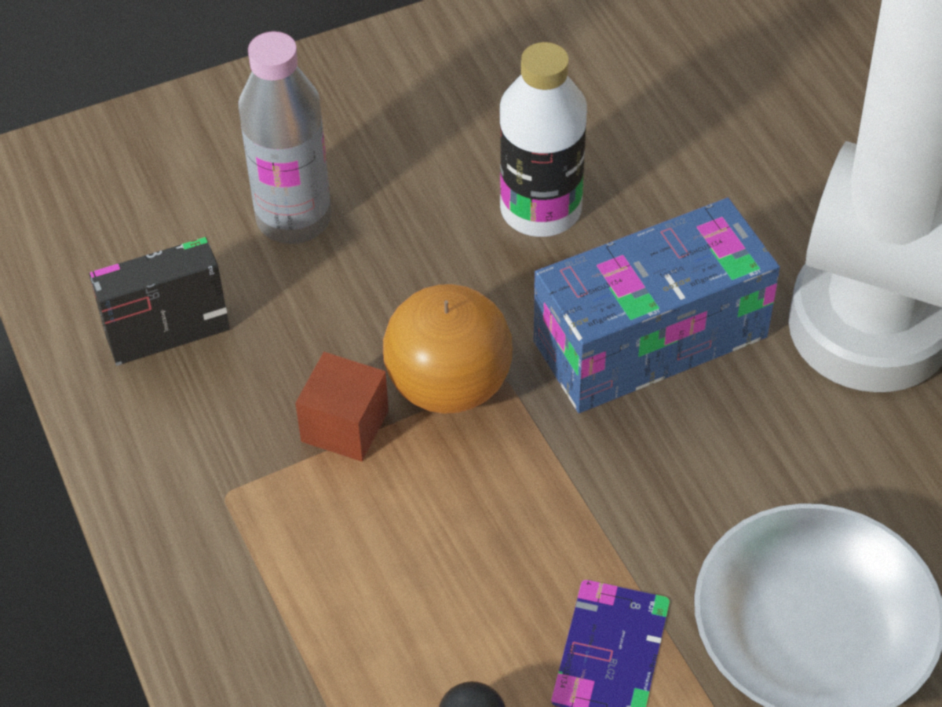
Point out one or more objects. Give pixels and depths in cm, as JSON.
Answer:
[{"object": "card", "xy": [611, 647], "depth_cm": 115.6}, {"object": "block", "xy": [342, 406], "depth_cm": 121.1}]

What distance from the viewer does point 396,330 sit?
1220 mm

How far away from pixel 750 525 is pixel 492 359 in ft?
0.62

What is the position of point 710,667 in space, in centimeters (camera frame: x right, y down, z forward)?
(14.1, 18.4, 114.9)

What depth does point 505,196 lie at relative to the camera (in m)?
1.34

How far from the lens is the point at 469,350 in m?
1.21

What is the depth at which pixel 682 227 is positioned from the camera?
4.112 ft

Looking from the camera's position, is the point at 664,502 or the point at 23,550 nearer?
the point at 664,502

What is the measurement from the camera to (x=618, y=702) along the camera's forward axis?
1.14 meters

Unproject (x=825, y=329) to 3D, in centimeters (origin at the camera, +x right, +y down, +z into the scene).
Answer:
(22.7, -1.5, 125.3)

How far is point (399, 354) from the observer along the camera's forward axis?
121.5 cm

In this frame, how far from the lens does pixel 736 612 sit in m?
1.16

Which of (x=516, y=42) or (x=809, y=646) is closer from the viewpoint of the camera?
(x=809, y=646)

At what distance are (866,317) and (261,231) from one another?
415mm

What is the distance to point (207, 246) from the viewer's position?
4.123 ft

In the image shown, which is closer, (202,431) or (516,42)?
(202,431)

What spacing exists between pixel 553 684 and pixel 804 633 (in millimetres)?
152

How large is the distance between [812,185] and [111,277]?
490 millimetres
